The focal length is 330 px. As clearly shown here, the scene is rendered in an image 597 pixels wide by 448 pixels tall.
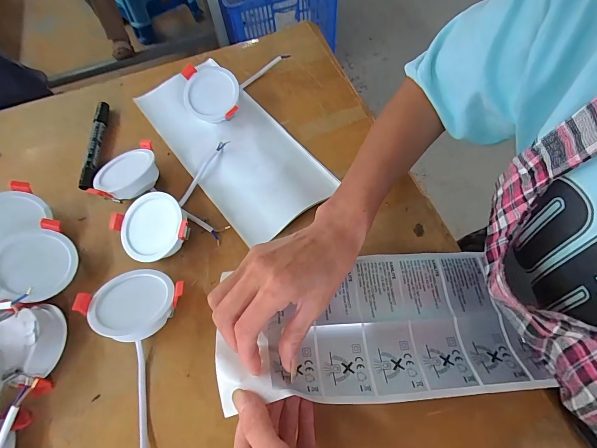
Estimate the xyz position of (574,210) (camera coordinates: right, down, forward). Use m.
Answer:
(0.168, -0.008, 0.199)

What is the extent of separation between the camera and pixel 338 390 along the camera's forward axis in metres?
0.254

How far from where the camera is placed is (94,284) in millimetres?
350

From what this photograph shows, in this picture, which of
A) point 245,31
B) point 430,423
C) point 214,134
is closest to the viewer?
point 430,423

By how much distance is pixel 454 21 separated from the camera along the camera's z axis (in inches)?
12.26

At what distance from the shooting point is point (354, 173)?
302 mm

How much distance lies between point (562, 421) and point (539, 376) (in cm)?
3.6

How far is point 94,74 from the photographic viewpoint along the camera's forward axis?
1.522m

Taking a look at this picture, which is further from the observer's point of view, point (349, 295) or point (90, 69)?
point (90, 69)

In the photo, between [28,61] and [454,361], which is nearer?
[454,361]

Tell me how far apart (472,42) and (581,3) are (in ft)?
0.293

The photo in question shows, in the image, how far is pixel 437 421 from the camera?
266 mm

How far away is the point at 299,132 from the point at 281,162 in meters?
0.058

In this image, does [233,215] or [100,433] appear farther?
[233,215]

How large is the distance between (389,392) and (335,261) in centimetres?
11.2

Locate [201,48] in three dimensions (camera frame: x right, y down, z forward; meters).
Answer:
(-0.498, -0.897, 1.673)

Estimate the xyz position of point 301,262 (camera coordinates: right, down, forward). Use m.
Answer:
(0.002, 0.027, 0.236)

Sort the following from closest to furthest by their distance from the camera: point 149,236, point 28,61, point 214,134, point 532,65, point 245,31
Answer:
1. point 532,65
2. point 149,236
3. point 214,134
4. point 245,31
5. point 28,61

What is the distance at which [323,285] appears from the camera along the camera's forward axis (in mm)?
246

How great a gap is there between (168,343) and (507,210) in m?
0.310

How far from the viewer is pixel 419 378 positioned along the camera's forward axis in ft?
0.866

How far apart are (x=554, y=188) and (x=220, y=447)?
1.018 ft

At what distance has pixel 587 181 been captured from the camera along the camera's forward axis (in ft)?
0.628
